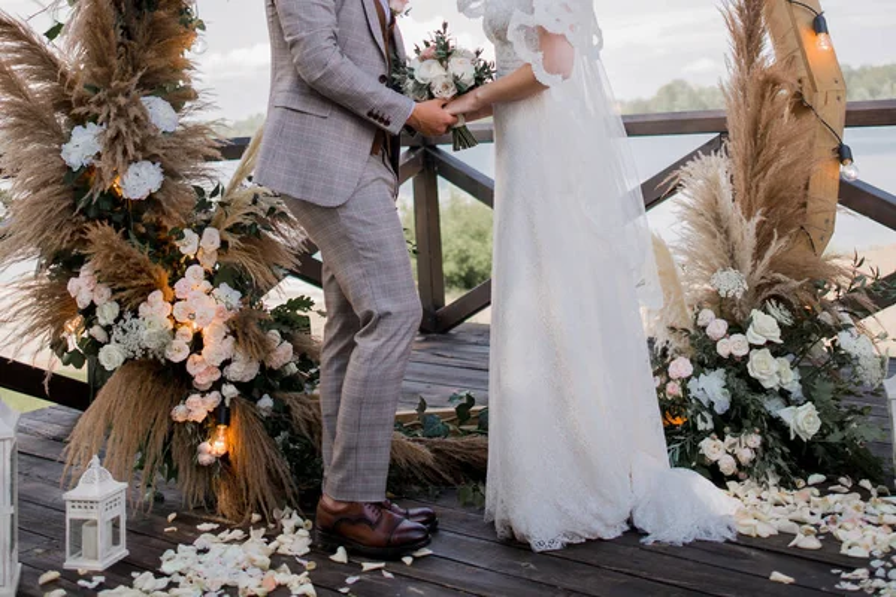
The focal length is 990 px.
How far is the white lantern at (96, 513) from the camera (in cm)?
231.8
